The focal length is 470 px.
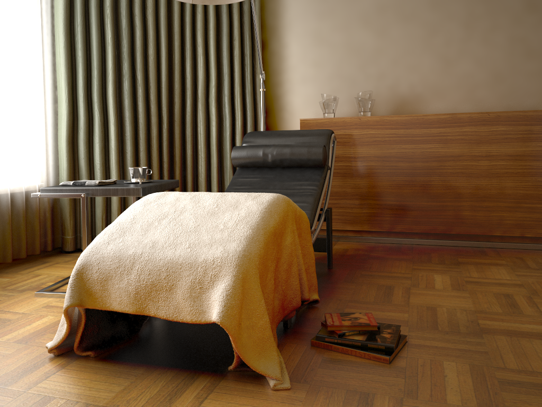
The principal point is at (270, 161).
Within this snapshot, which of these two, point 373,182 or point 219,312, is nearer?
point 219,312

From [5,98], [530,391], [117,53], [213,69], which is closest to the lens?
[530,391]

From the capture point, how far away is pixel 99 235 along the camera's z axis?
5.37ft

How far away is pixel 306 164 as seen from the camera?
2.68m

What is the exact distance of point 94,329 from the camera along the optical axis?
5.36 feet

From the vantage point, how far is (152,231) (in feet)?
5.28

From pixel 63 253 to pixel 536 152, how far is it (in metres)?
3.18

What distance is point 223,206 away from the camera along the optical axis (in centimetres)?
171

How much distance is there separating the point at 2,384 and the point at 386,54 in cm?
322

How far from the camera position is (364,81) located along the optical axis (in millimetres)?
3731

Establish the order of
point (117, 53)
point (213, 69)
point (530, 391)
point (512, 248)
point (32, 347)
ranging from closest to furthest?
point (530, 391) → point (32, 347) → point (512, 248) → point (117, 53) → point (213, 69)

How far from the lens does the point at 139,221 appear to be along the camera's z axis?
1.68 meters

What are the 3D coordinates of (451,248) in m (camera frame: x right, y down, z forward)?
(1.20, 0.58, 3.10)

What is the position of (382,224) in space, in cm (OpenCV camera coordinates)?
(79, 44, 329)

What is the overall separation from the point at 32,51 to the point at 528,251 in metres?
3.37

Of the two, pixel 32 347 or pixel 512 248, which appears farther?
pixel 512 248

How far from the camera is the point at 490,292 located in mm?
2176

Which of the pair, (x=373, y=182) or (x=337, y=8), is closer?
(x=373, y=182)

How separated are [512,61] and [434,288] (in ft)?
6.60

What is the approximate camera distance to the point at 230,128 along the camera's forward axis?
3.64 meters

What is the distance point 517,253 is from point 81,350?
101 inches

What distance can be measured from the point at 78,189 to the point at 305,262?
1.12m

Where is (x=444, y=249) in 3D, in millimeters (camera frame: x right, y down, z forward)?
(1135, 579, 3061)
